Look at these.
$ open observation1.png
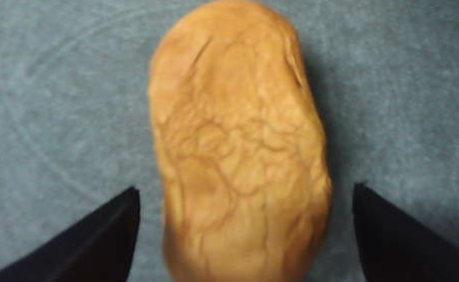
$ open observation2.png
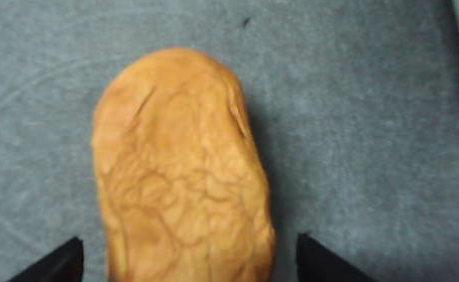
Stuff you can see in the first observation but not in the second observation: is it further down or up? down
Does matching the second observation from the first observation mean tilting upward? yes
